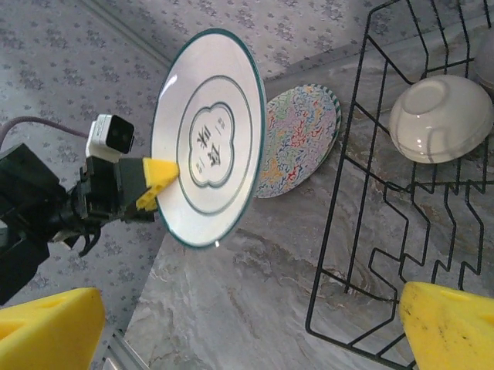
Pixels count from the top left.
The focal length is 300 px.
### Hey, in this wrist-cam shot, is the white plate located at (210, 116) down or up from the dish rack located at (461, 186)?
up

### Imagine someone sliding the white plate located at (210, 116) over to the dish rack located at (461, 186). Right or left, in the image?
right

